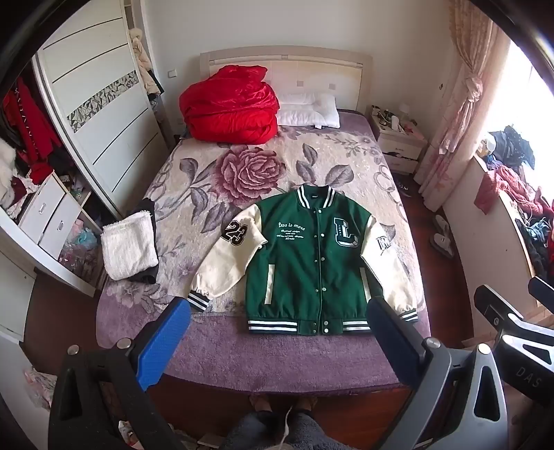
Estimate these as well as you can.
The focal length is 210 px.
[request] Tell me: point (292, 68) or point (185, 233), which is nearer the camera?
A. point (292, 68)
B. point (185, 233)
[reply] B.
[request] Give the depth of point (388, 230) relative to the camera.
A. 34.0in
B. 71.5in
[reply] A.
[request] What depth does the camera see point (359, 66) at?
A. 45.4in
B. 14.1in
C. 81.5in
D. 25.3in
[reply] A.
